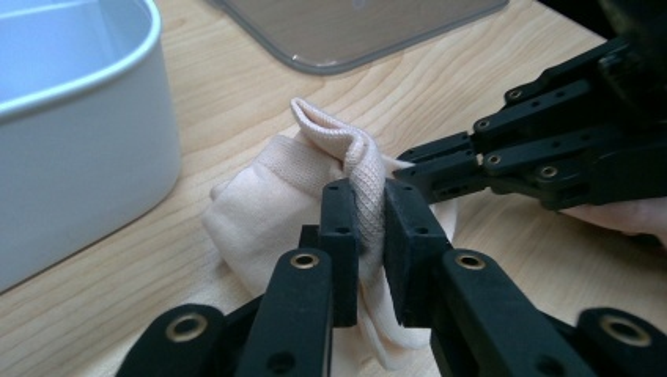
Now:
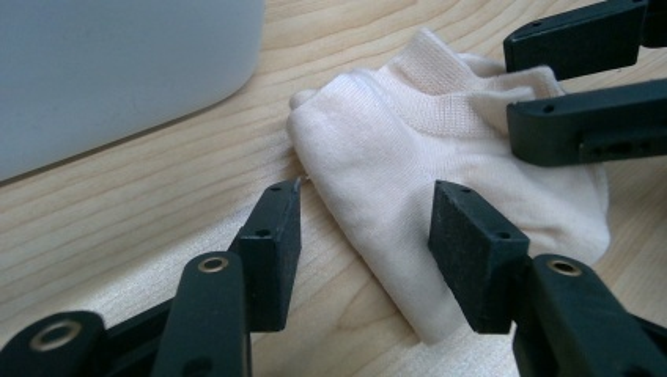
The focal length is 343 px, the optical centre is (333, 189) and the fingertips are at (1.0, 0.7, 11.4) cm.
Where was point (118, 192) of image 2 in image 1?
[61, 307]
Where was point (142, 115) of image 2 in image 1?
[77, 240]
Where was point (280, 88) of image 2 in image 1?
[203, 188]
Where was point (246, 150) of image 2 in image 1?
[174, 250]
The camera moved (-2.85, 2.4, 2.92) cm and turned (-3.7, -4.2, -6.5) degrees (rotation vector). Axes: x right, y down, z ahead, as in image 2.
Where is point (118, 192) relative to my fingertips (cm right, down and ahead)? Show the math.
Match in image 1: (61, 307)
Lens distortion: small
With the camera's turn undone = (61, 307) rotated by (3.7, 4.2, 6.5) degrees = (94, 250)
Disparity in y = 250 − 192 = 58 px
Pixels from centre = 250 − 189 = 61 px
Depth = (focal length × move down − pixels from centre × move ahead) ÷ disparity = (343 × 2.4 − 61 × 2.92) ÷ 58 = (823.2 − 178.12) ÷ 58 = 645.08 ÷ 58 = 11.1 cm
Right of the camera = (x − centre x) × depth ÷ focal length = (118 − 333) × 11.1 ÷ 343 = -7.0 cm
Down from the camera = (y − centre y) × depth ÷ focal length = (192 − 189) × 11.1 ÷ 343 = 0.1 cm
Offset = (right, down, depth) − fingertips = (-7.0, 0.1, 11.1) − (1.0, 0.7, 11.4) = (-8.0, -0.6, -0.3) cm
Between the fingers? no
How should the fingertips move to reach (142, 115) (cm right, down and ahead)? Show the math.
Match in image 1: (77, 240)
Lens distortion: small
With the camera's turn undone = (77, 240) rotated by (3.7, 4.2, 6.5) degrees = (113, 189)
Disparity in y = 189 − 115 = 74 px
Pixels from centre = 189 − 189 = 0 px
Depth = (focal length × move down − pixels from centre × move ahead) ÷ disparity = (343 × 2.4 − 0 × 2.92) ÷ 74 = (823.2 − 0) ÷ 74 = 823.2 ÷ 74 = 11.1 cm
Right of the camera = (x − centre x) × depth ÷ focal length = (142 − 333) × 11.1 ÷ 343 = -6.2 cm
Down from the camera = (y − centre y) × depth ÷ focal length = (115 − 189) × 11.1 ÷ 343 = -2.4 cm
Offset = (right, down, depth) − fingertips = (-6.2, -2.4, 11.1) − (1.0, 0.7, 11.4) = (-7.2, -3.1, -0.3) cm
Between the fingers? no
